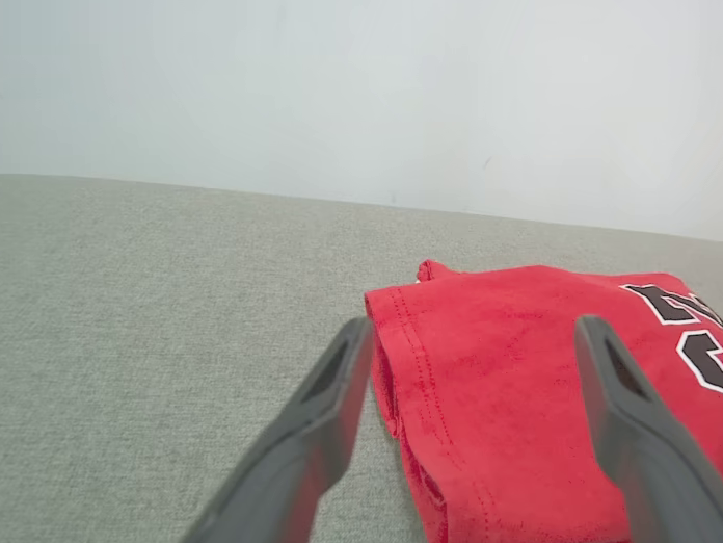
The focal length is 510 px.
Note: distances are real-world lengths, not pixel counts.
What is the direct line distance between point (x=374, y=486) and point (x=398, y=267)? A rough figure will do. Approx. 0.16 meters
From this vantage point, how far off is point (x=398, y=267)? A rough figure will do. Approx. 0.34 meters
Range to point (x=56, y=438)? A rough figure will do. Approx. 0.22 meters
If I'm looking through this camera, how far away is point (x=133, y=87)? A rough figure will do. Approx. 0.62 meters
point (x=374, y=486) or point (x=197, y=28) nearer to camera Point (x=374, y=486)
Of point (x=285, y=351) and point (x=425, y=521), which sits deeper in the scene? Point (x=285, y=351)
